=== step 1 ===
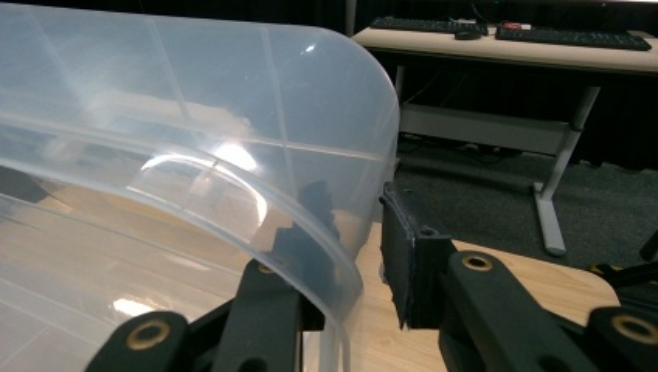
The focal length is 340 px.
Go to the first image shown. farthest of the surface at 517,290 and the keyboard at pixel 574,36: The keyboard at pixel 574,36
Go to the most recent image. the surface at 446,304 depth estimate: 7.2 cm
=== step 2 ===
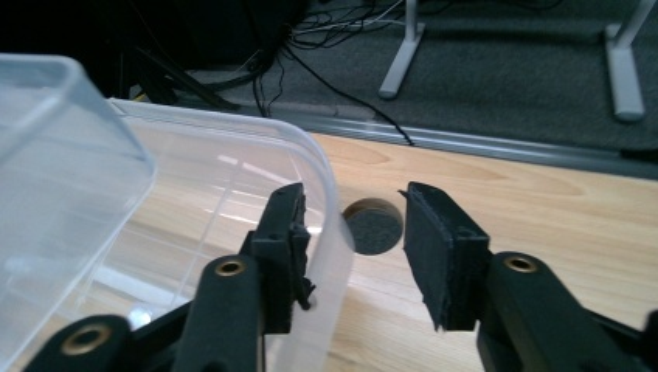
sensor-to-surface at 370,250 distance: 24.7 cm
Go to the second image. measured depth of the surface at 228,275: 6.5 cm
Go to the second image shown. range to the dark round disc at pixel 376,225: 25.9 cm
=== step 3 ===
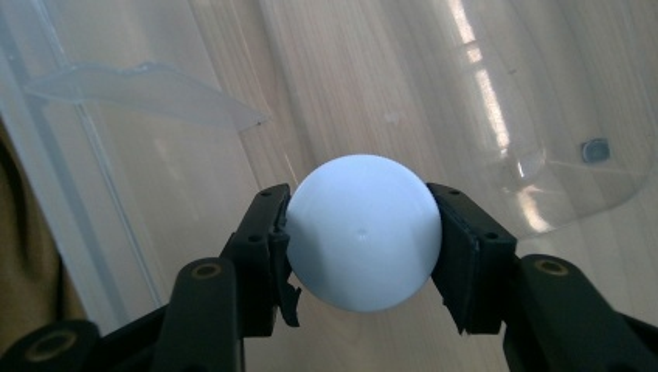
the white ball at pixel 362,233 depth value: 8.5 cm
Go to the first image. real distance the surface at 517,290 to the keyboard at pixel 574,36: 143.3 cm
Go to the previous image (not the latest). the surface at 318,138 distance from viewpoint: 32.4 cm
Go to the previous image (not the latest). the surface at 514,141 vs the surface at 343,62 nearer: The surface at 514,141
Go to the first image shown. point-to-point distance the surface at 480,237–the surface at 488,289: 148.8 cm
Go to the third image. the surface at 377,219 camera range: 8.6 cm
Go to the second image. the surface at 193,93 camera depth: 141.0 cm
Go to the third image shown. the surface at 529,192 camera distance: 15.3 cm
